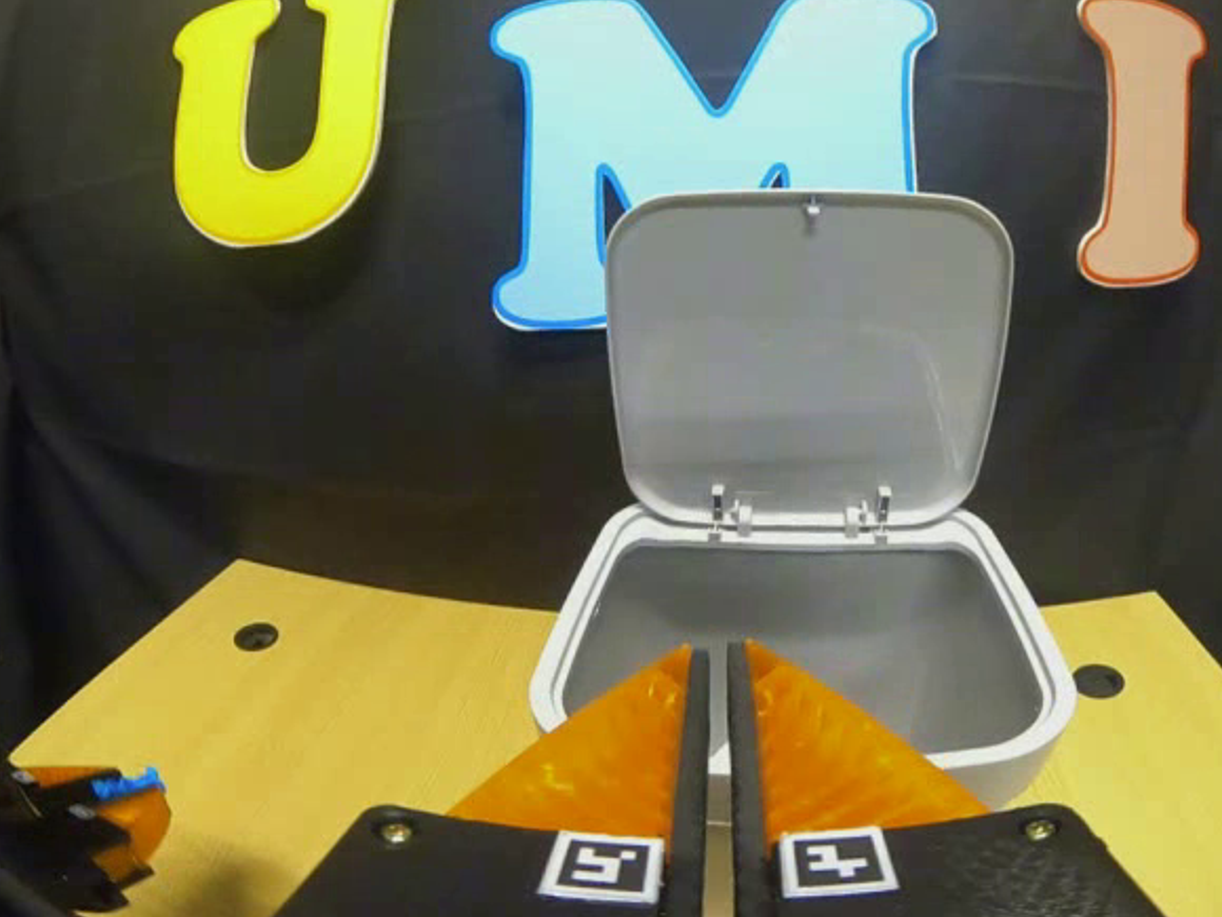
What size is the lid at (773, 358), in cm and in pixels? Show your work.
True size: about 19.1 cm
Endpoints: (612, 358), (1001, 358)
Apparent size = 1001 - 612 = 389 px
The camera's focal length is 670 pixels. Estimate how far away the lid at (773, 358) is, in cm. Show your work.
Distance from the camera = focal length * true size / apparent size = 670 * 19.1 / 389 = 32.9 cm
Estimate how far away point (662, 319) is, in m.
0.31
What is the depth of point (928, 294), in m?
0.29
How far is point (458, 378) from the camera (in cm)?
54.3
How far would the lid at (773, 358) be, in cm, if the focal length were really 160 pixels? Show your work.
Distance from the camera = focal length * true size / apparent size = 160 * 19.1 / 389 = 7.9 cm
